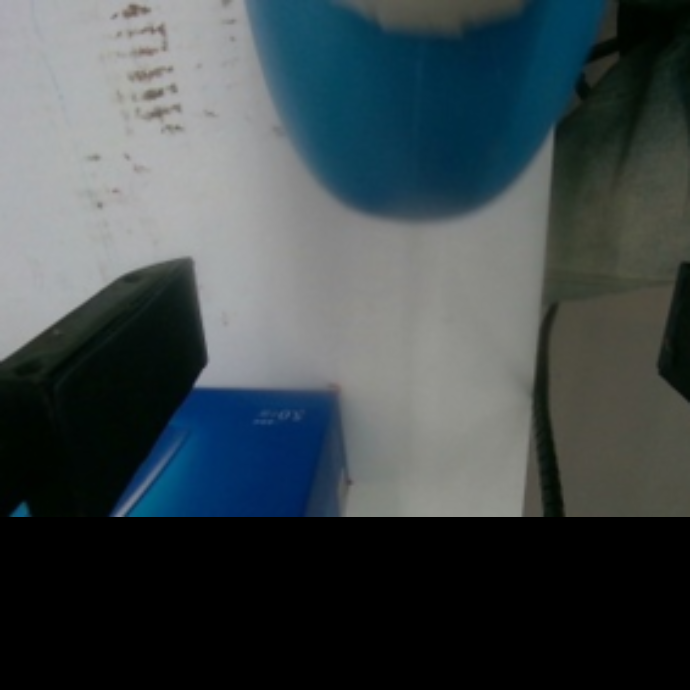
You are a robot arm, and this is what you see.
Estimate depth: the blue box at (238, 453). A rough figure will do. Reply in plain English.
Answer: It's about 30 cm away.
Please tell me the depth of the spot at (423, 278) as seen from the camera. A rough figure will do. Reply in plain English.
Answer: The camera is 31 cm from the spot at (423, 278).
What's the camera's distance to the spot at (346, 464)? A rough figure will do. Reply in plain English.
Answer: Roughly 37 cm from the viewpoint.
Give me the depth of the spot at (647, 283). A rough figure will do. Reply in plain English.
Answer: It's about 40 cm away.
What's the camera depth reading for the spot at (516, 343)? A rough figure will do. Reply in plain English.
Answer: Estimated at 32 cm.
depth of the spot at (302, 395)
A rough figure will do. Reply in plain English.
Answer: Somewhere near 35 cm.
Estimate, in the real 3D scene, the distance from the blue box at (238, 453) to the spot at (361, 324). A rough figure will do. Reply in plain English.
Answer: About 11 cm apart.
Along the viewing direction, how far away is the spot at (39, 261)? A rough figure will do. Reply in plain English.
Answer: Around 35 cm.
